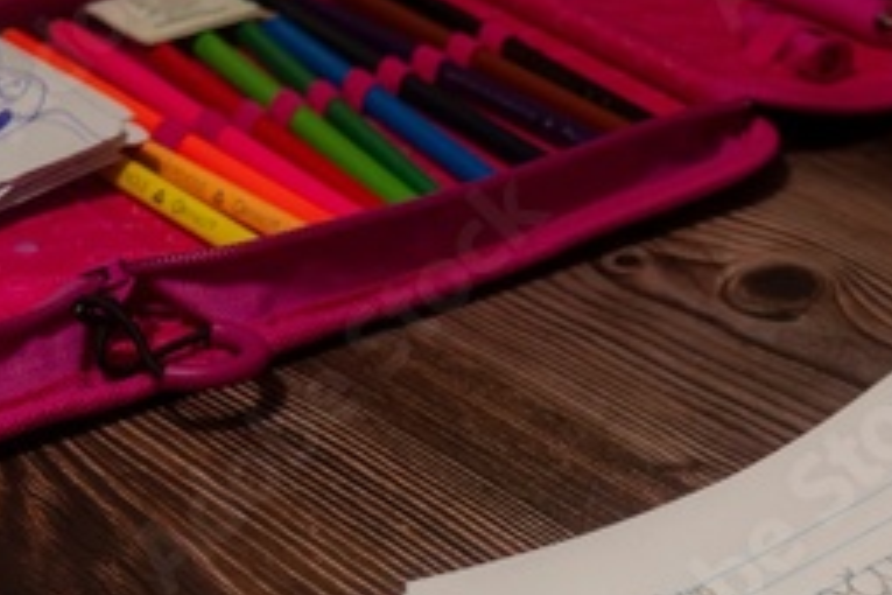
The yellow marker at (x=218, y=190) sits 1.054m from the camera.
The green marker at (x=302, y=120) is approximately 0.009m in width.
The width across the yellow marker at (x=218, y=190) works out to 0.010m.
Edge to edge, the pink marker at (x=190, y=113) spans 0.010m.
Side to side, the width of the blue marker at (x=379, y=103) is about 0.010m.
